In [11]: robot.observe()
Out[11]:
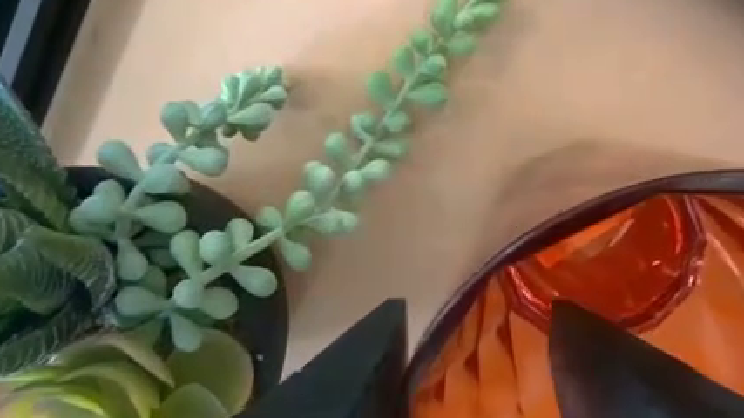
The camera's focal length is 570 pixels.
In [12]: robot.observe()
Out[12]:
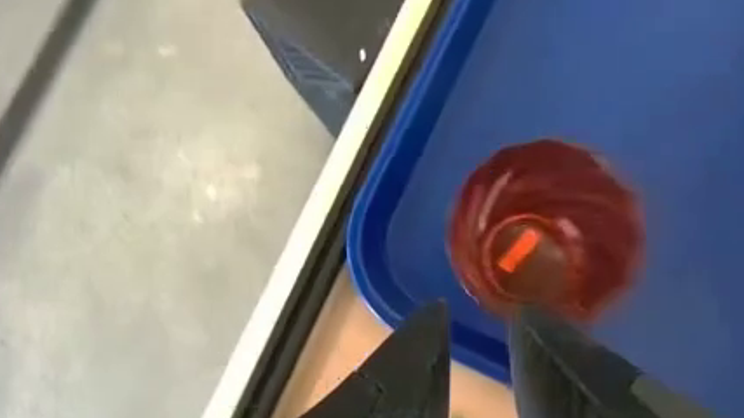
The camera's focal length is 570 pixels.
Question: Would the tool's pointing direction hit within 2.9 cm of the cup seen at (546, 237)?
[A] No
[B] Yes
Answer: [A] No

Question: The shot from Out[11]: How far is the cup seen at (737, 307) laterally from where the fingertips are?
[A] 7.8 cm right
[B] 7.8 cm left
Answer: [A] 7.8 cm right

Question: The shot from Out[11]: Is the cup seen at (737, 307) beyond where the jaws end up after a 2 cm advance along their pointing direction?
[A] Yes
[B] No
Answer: [A] Yes

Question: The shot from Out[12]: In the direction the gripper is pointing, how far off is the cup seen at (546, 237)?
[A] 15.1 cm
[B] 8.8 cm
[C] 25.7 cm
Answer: [A] 15.1 cm

